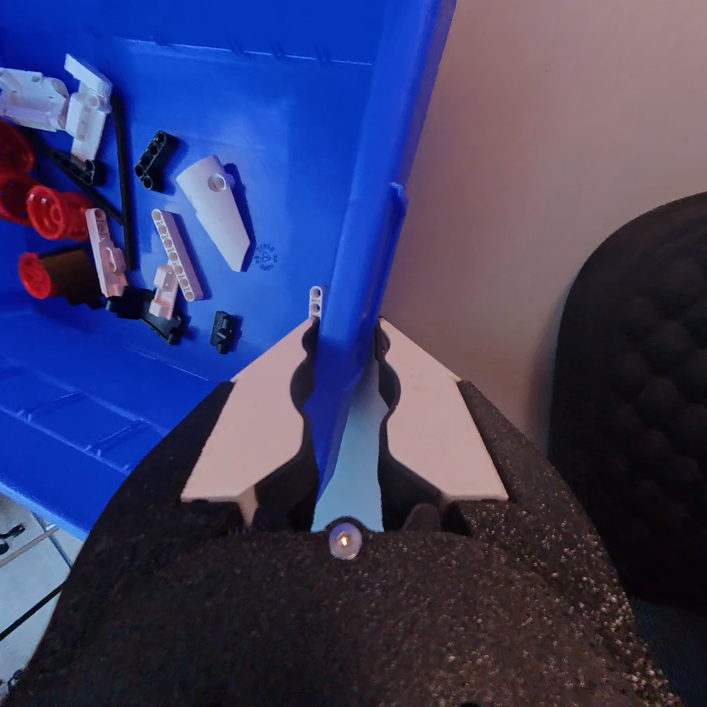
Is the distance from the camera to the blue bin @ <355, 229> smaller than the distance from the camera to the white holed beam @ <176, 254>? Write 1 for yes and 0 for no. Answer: 1
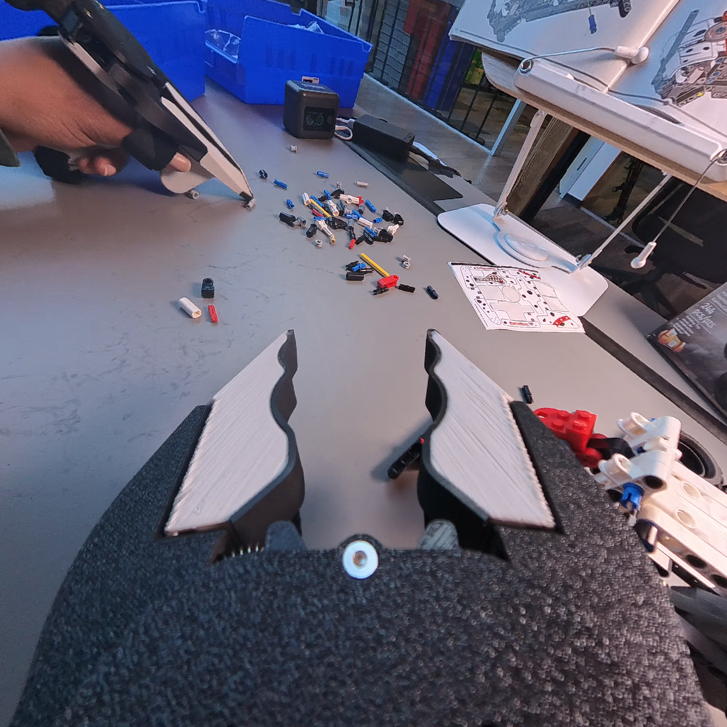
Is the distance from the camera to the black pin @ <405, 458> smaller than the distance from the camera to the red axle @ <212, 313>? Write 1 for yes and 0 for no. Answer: 1
